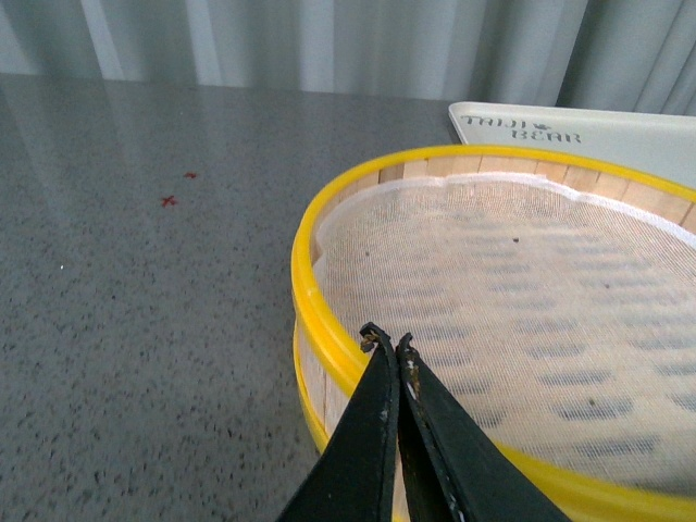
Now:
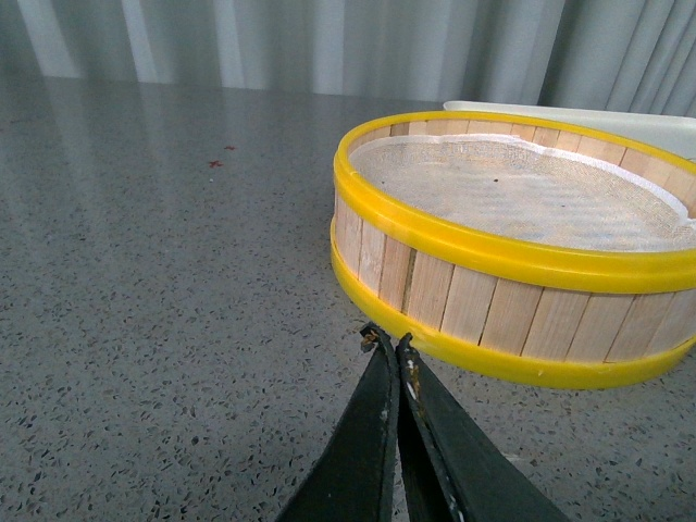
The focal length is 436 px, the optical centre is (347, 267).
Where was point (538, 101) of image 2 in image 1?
[559, 97]
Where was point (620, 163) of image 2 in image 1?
[682, 222]
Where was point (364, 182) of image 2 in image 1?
[325, 314]
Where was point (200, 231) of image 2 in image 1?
[128, 317]
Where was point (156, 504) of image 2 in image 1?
out of view
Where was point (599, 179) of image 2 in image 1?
[652, 241]
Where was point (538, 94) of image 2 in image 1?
[559, 89]
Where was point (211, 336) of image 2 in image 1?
out of view
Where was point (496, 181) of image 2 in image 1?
[516, 241]
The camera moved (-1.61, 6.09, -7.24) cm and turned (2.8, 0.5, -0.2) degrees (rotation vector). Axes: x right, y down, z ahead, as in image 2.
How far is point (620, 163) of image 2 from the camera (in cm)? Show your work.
In image 1: (682, 222)
Lens distortion: small
Without the rotation = (682, 222) rotated by (-2.8, -0.5, 0.2) degrees = (675, 245)
Shift in y = 245 − 163 = 82 px
Pixels from centre = 245 − 267 = -22 px
Depth = (focal length × move down − pixels from centre × move ahead) / shift = (436 × 6.09 − (-22) × (-7.24)) / 82 = (2655.24 − 159.28) / 82 = 2495.96 / 82 = 30.4 cm
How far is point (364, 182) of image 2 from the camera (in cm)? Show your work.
In image 1: (325, 314)
Lens distortion: small
Without the rotation = (325, 314) rotated by (-2.8, -0.5, 0.2) degrees = (321, 336)
Shift in y = 336 − 182 = 154 px
Pixels from centre = 336 − 267 = 69 px
Depth = (focal length × move down − pixels from centre × move ahead) / shift = (436 × 6.09 − 69 × (-7.24)) / 154 = (2655.24 − (-499.56)) / 154 = 3154.8 / 154 = 20.5 cm
